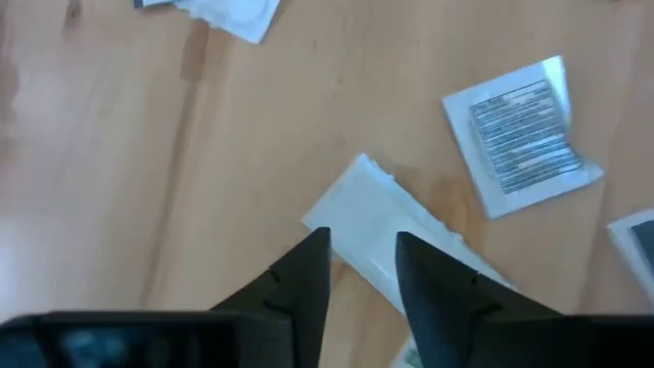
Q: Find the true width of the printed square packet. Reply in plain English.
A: Best guess: 4.5 cm.
